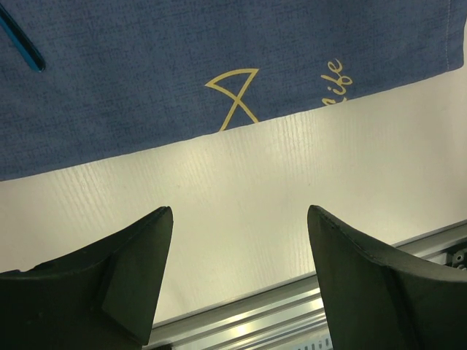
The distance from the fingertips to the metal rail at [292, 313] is 30.1 cm.
